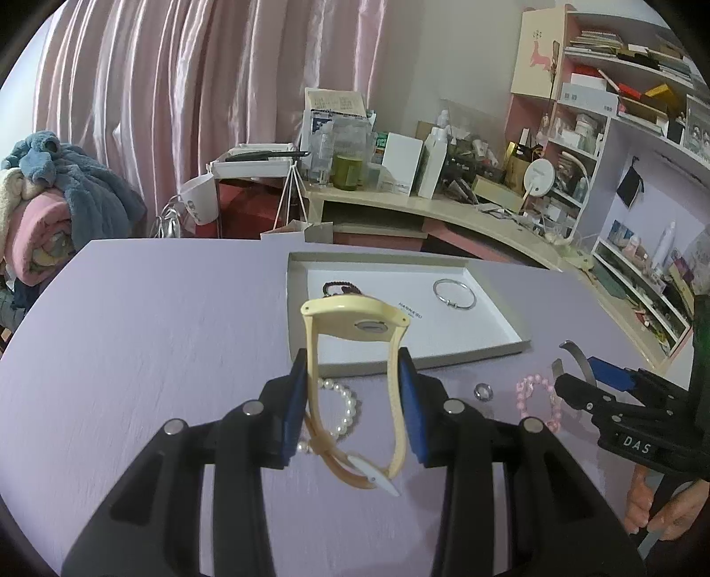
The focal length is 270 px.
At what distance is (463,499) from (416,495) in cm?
17.9

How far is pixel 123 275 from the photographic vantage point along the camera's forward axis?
0.307 meters

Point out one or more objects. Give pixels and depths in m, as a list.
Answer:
- cream watch (355, 324): 0.126 m
- white tray (484, 351): 0.280 m

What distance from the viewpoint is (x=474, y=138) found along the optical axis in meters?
0.976

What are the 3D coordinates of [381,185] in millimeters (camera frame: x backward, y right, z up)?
(-813, 87, 328)

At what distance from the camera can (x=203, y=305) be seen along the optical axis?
29.8 centimetres

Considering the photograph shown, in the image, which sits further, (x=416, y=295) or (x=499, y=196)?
(x=499, y=196)

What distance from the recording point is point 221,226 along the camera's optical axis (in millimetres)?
672

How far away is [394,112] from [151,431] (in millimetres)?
1199

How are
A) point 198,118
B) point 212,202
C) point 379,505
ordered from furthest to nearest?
1. point 198,118
2. point 212,202
3. point 379,505

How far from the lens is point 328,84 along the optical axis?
0.824m

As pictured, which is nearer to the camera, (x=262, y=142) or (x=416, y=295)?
(x=416, y=295)

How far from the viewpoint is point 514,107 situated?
0.936 metres

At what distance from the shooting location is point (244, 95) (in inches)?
29.36

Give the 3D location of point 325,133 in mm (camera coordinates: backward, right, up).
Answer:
(-644, -78, 419)

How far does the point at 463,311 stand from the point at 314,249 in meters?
0.253

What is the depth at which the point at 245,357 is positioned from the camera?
9.99 inches

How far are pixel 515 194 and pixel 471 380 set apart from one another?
968 millimetres
